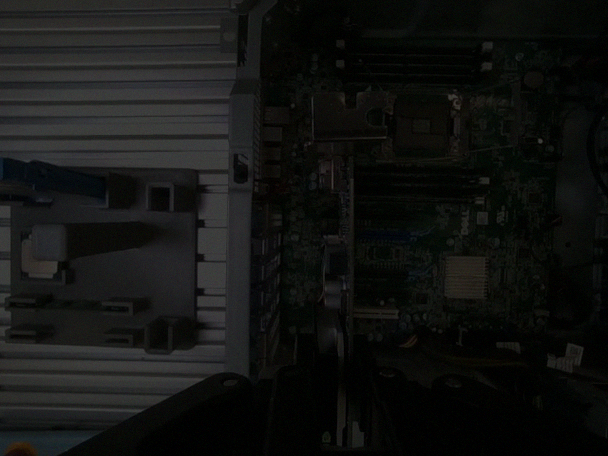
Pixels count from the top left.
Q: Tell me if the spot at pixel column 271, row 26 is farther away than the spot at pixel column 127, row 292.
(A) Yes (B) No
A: B
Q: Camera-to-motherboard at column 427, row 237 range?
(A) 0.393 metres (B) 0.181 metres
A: A
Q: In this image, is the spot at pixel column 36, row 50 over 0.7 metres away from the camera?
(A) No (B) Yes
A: A
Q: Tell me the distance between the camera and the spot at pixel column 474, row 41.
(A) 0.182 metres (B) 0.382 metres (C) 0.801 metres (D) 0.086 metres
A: B
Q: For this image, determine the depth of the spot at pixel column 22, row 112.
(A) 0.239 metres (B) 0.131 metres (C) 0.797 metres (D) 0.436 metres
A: D
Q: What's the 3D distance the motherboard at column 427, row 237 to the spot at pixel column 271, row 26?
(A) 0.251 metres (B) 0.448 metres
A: A
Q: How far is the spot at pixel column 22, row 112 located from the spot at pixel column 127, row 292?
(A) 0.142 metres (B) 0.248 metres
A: B
